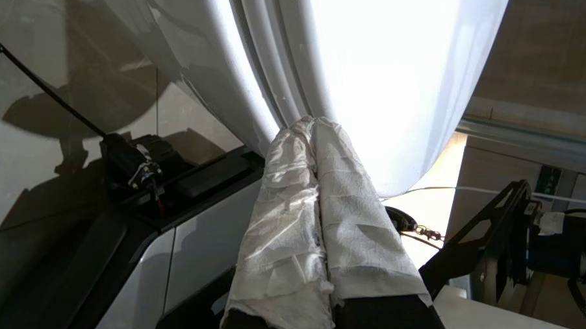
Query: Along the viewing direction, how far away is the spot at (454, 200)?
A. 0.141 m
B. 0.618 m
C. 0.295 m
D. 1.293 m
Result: D.
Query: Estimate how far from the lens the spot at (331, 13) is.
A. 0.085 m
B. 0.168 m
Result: B.
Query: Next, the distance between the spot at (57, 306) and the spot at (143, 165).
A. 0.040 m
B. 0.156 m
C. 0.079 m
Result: B.
